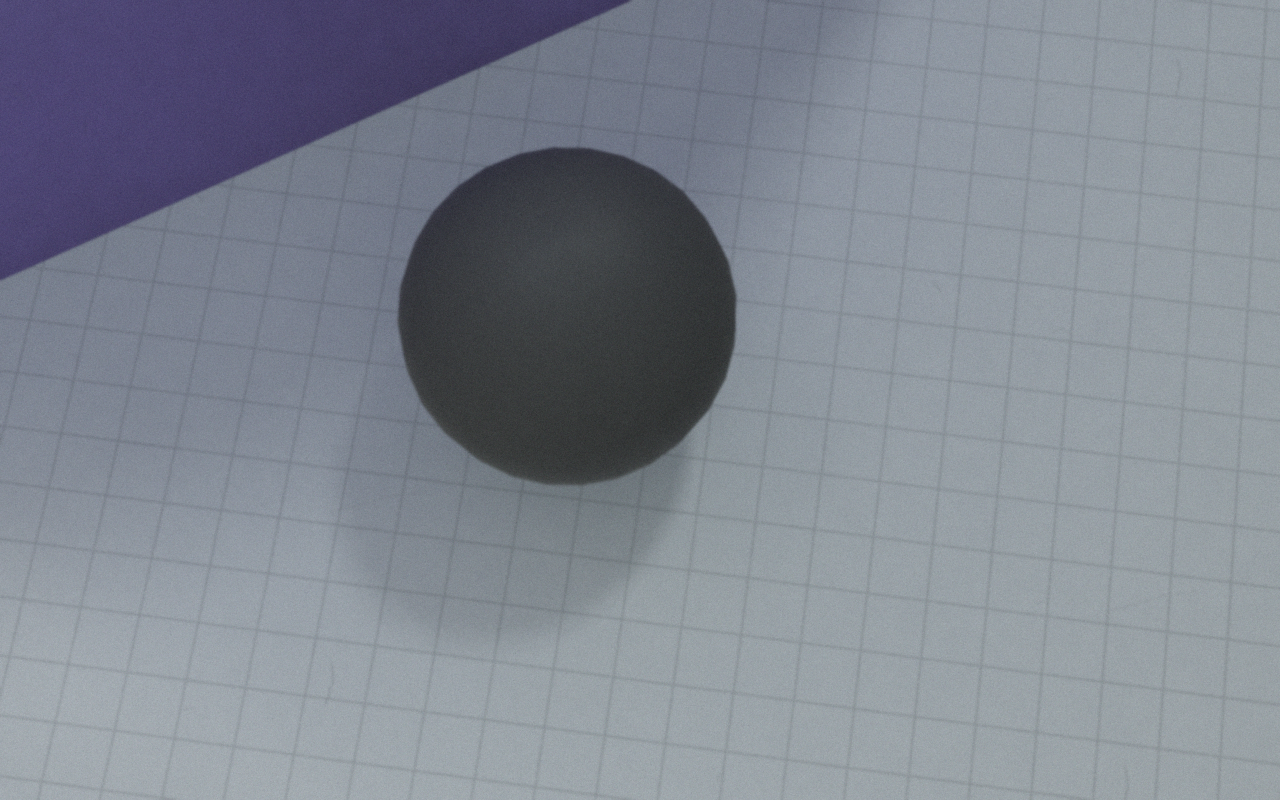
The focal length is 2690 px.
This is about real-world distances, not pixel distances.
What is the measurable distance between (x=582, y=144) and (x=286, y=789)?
15.3cm

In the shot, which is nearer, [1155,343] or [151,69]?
[151,69]

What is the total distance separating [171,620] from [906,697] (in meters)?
0.149

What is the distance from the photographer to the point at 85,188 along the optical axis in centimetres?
55.3

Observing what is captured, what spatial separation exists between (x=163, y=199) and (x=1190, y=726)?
240 millimetres

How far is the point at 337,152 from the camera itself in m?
0.580

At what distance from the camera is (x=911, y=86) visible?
58.4 centimetres

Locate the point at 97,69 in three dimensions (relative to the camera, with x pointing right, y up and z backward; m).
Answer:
(-0.104, 0.064, -0.516)

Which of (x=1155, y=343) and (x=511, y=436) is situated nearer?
(x=511, y=436)

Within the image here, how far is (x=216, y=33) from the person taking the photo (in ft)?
1.723

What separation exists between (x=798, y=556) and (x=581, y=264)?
0.283 feet

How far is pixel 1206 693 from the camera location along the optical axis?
53.4 cm

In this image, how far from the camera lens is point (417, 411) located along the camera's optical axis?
1.830 ft

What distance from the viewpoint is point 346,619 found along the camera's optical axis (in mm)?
542

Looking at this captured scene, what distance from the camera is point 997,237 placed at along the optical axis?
22.48 inches

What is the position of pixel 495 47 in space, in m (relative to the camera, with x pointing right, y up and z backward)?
(-0.031, 0.076, -0.582)
